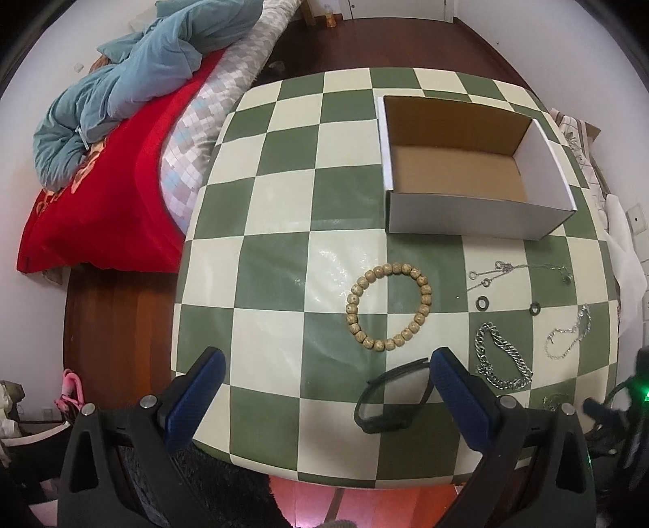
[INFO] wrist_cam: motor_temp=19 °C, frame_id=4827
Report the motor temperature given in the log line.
The motor temperature is 19 °C.
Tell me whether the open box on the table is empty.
Yes, it's empty.
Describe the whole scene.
A table with a green-and-cream checkered covering holds an open box, a beaded bracelet, a black band and several silver-coloured chains. To the left is a bed with red and blue bedding on a dark wooden floor. Dark gripper jaws with blue pads reach in from the bottom of the view.
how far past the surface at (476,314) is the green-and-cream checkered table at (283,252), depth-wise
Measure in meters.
0.052
